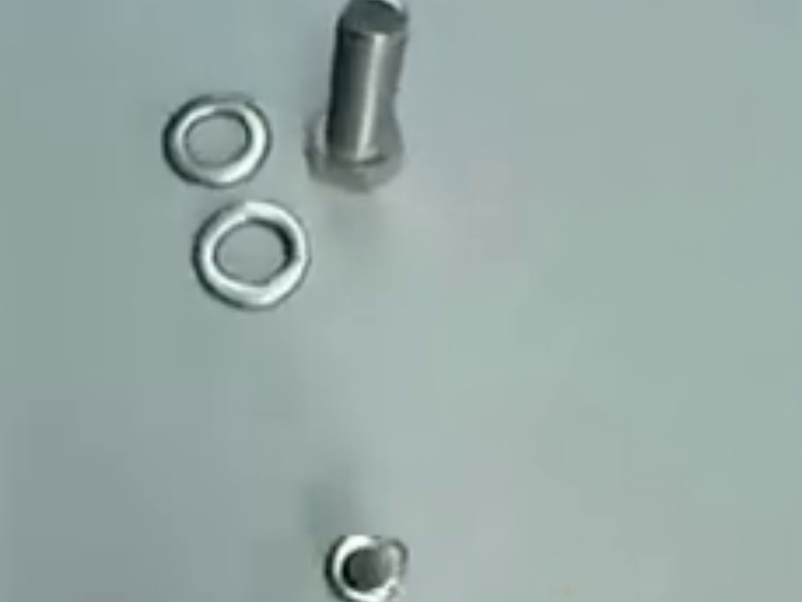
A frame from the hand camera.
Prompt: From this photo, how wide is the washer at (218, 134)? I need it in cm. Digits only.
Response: 3.9

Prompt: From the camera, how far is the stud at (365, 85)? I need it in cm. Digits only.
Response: 20.7

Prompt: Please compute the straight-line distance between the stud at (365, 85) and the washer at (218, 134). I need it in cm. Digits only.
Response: 7.0

